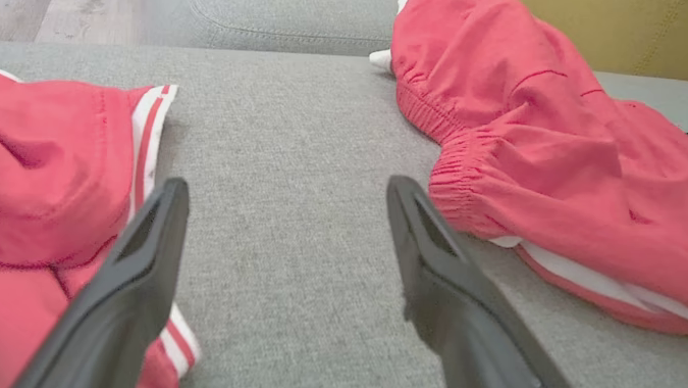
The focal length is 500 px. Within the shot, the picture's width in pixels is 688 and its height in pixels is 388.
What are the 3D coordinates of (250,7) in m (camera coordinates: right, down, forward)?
(-0.105, -0.211, 0.541)

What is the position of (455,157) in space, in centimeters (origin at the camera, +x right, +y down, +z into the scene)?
(4.8, -1.6, 22.1)

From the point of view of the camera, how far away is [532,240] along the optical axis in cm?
20.0

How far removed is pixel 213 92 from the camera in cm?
29.1

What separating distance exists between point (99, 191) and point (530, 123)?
20.0 cm

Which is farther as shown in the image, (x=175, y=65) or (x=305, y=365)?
(x=175, y=65)

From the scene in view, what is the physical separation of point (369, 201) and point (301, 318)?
7.4 cm

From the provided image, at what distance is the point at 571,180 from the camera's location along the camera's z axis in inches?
9.10

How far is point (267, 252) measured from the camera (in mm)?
194

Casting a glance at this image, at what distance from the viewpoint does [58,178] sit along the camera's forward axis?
0.491 feet

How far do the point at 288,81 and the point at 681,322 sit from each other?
24.1 cm

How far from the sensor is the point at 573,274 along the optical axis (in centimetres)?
20.6

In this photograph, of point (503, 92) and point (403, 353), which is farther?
point (503, 92)

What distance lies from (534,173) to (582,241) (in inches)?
1.57

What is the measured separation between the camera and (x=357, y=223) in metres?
0.218

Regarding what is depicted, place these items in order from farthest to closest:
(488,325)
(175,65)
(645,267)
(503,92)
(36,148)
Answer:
(175,65) → (503,92) → (645,267) → (36,148) → (488,325)

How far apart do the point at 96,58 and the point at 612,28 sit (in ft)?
2.272

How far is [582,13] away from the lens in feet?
2.470

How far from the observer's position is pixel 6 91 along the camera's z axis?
0.652ft

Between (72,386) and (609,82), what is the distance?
1.681 feet

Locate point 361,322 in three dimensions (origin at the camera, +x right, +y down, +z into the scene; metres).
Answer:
(0.006, 0.045, 0.180)

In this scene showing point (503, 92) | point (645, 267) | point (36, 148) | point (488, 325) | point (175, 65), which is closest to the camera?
point (488, 325)

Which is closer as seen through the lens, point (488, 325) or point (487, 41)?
point (488, 325)
